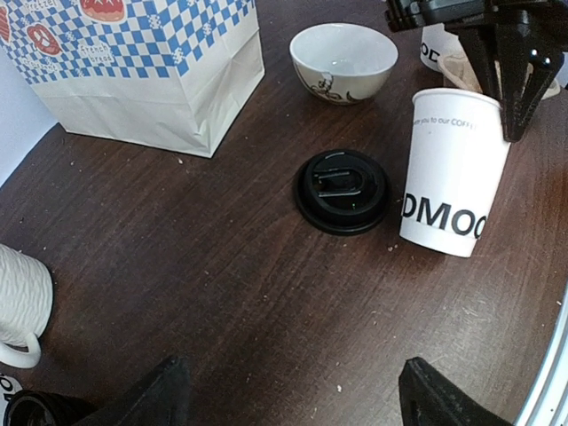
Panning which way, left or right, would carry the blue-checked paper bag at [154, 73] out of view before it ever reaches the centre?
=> right
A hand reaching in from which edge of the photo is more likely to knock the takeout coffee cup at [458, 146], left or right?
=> right
